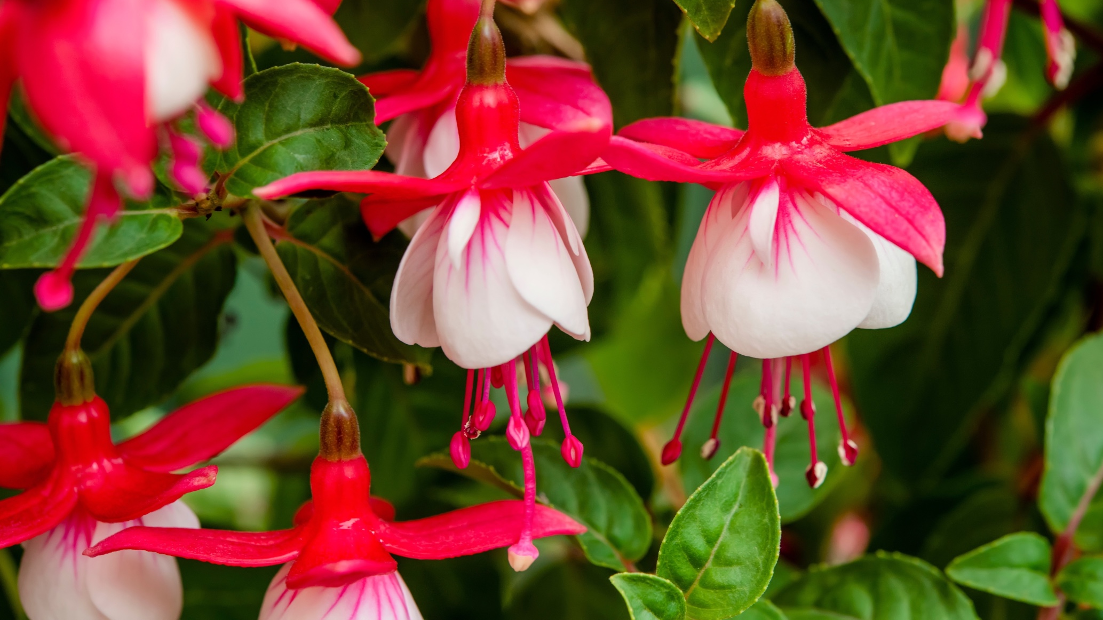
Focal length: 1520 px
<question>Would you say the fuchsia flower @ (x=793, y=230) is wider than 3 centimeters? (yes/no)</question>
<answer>yes</answer>
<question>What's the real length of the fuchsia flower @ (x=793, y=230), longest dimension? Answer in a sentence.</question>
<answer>Judging from the image, the fuchsia flower @ (x=793, y=230) is about 5.8 centimeters long.</answer>
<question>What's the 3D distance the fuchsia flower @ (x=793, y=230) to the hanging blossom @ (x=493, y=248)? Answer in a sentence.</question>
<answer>The Euclidean distance from the fuchsia flower @ (x=793, y=230) to the hanging blossom @ (x=493, y=248) measures 3.6 centimeters.</answer>
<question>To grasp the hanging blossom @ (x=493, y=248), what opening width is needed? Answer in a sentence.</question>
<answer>The real-world width of the hanging blossom @ (x=493, y=248) is close to 3.9 centimeters.</answer>
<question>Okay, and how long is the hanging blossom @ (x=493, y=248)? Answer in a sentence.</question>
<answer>Physically, the hanging blossom @ (x=493, y=248) is about 6.6 centimeters in length.</answer>
